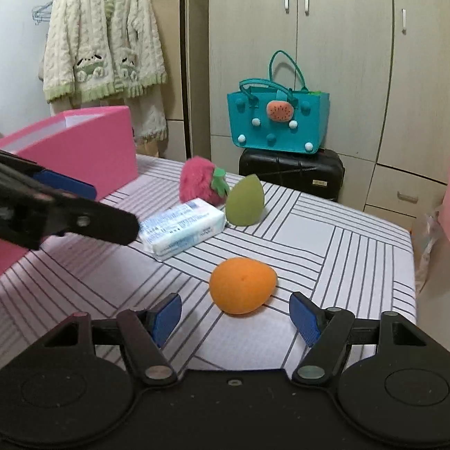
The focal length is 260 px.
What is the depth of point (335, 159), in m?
0.790
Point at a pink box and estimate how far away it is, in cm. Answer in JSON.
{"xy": [89, 146], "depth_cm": 26.6}
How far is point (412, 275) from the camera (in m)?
0.213
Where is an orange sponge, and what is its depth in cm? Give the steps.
Pixel: (241, 283)
Opposite edges: (209, 285), (275, 285)
Size in pixels = 275 - 209 = 66 px
Actual size ≈ 4.6 cm
Depth = focal length × actual size / size in pixels = 260 × 4.6 / 66 = 18.1 cm
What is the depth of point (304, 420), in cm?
4.1
